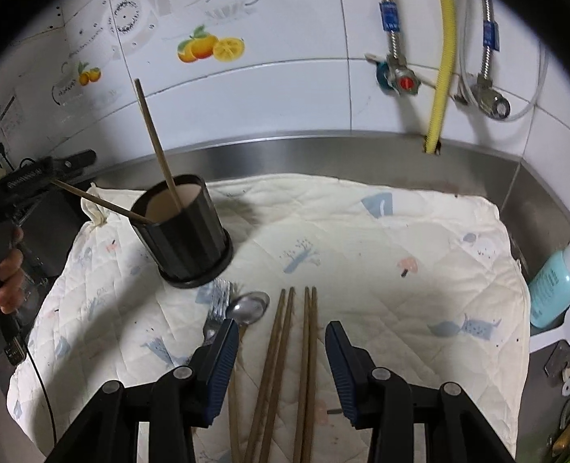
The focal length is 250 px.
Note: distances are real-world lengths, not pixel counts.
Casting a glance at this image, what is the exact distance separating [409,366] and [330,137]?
295 millimetres

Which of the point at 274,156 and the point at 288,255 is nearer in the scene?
the point at 288,255

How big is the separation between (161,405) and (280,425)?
169mm

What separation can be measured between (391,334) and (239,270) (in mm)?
199

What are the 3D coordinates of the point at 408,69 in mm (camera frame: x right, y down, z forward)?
(133, -182, 203)

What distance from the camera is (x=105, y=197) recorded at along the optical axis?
16.90 inches

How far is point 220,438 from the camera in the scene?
0.528ft

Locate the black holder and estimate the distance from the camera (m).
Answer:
[186,232], 0.254 m

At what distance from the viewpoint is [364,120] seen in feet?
1.045

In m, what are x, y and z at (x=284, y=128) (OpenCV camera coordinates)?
(0.000, -0.155, 0.347)

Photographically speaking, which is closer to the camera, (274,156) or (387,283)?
(387,283)

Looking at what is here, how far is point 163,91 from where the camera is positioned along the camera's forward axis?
312 mm

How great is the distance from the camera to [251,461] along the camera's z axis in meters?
0.142

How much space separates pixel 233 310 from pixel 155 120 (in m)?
0.336

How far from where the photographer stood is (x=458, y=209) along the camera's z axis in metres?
0.308

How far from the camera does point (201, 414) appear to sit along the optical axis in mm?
57

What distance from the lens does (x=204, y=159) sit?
1.206 feet

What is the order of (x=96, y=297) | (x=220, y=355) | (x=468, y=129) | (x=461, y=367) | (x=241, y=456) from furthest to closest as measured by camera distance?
(x=96, y=297), (x=468, y=129), (x=461, y=367), (x=241, y=456), (x=220, y=355)

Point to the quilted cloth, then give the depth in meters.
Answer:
(400,264), 0.280 meters
